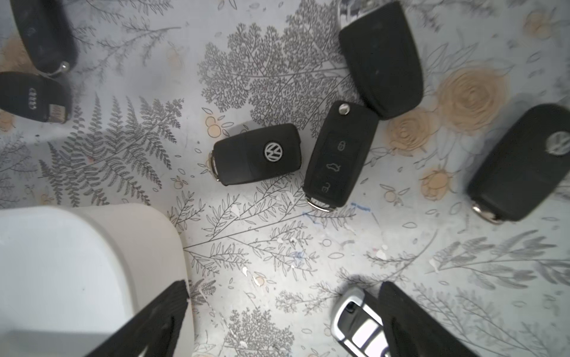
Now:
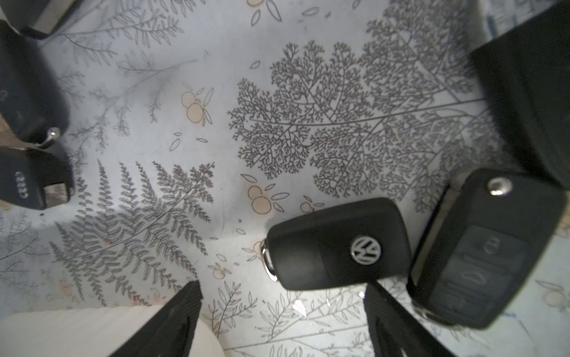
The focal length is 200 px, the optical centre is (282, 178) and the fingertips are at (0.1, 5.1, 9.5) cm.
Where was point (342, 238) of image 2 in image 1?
[259, 143]
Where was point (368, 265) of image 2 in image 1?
[274, 162]
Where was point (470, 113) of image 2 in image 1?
[342, 75]
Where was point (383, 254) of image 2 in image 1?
[283, 154]
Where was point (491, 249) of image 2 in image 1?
[341, 147]
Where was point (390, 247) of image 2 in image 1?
[288, 150]
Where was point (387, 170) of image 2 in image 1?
[295, 108]
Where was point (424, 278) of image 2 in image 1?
[307, 171]
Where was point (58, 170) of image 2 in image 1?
[62, 95]
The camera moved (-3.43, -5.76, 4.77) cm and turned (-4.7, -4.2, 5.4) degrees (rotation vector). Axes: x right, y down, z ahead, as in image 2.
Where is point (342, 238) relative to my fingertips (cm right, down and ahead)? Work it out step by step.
In image 1: (259, 143)
Lens distortion: small
Corrected for the turn = (259, 143) rotated by (4.7, 4.2, -5.4) degrees = (269, 128)
Parallax in y = 128 - 238 = -110 px
Pixels from centre = 128 - 178 = -50 px
Depth = (focal length · move down - pixels from centre · move ahead) / parallax = (200 · (-5.76) - (-50) · 4.77) / (-110) = (-1152 - (-238.5)) / (-110) = -913.5 / (-110) = 8.3 cm
Right of the camera ≈ 2.5 cm
Down from the camera ≈ 2.3 cm
Offset = (right, down, depth) - fingertips = (2.5, 2.3, 8.3) - (0.1, 5.1, 9.5) = (2.4, -2.8, -1.2) cm
Would the fingertips close on that exact spot? no
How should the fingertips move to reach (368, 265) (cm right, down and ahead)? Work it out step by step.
In image 1: (274, 162)
Lens distortion: small
Corrected for the turn = (274, 162) rotated by (4.7, 4.2, -5.4) degrees = (286, 146)
Parallax in y = 146 - 265 = -119 px
Pixels from centre = 146 - 178 = -32 px
Depth = (focal length · move down - pixels from centre · move ahead) / parallax = (200 · (-5.76) - (-32) · 4.77) / (-119) = (-1152 - (-152.64)) / (-119) = -999.36 / (-119) = 8.4 cm
Right of the camera ≈ 3.6 cm
Down from the camera ≈ 3.4 cm
Offset = (right, down, depth) - fingertips = (3.6, 3.4, 8.4) - (0.1, 5.1, 9.5) = (3.5, -1.7, -1.1) cm
Would the fingertips close on that exact spot? no
